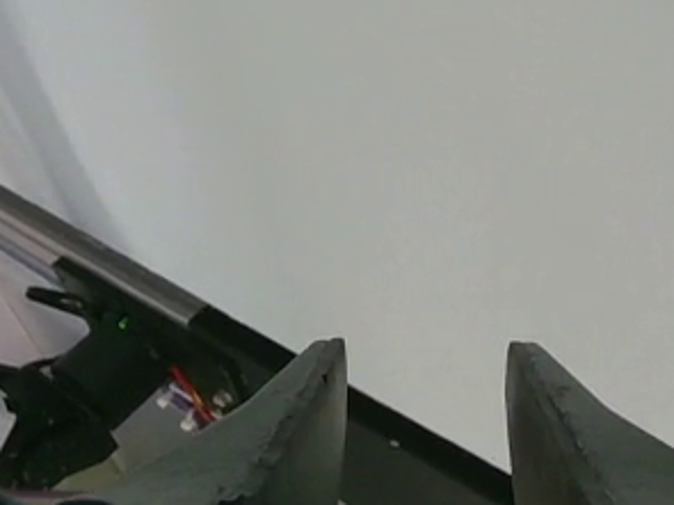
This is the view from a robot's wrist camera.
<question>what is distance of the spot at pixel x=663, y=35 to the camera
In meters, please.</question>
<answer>0.224</answer>
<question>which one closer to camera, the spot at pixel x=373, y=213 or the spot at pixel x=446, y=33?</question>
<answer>spot at pixel x=446, y=33</answer>
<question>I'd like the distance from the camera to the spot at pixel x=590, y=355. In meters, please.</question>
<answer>0.331</answer>
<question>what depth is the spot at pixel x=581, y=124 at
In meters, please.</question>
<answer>0.262</answer>
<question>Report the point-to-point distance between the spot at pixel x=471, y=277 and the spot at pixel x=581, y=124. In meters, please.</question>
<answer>0.102</answer>
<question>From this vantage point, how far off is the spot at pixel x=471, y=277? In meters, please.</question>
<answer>0.351</answer>
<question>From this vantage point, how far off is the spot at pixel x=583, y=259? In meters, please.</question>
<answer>0.299</answer>
